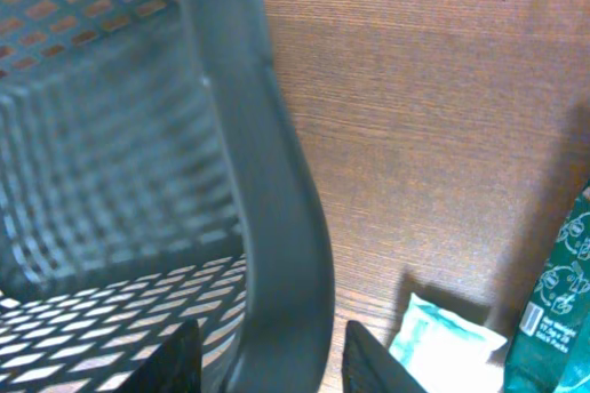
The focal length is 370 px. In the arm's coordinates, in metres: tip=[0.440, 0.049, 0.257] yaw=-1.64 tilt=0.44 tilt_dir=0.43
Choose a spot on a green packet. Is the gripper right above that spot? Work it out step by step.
Green packet: pixel (575, 353)
Spot straight below the gripper: (335, 227)
Error right in the image ≈ 0.171 m
Error up in the image ≈ -0.075 m
Image right, in the arm's axes = (cos(yaw), sin(yaw)) = (cos(-1.64), sin(-1.64)) = (-0.069, -0.998)
Image up, in the arm's axes = (-sin(yaw), cos(yaw)) = (0.998, -0.069)
Move = error right * image right + error up * image up = 0.171 * (-0.069, -0.998) + (-0.075) * (0.998, -0.069) = (-0.087, -0.165) m
New position = tip + move = (0.440, 0.049) + (-0.087, -0.165) = (0.353, -0.116) m
Distance to move = sqrt((-0.087)^2 + (-0.165)^2) = 0.187 m
Lined up (within 0.02 m)? 0.187 >= 0.02, so no
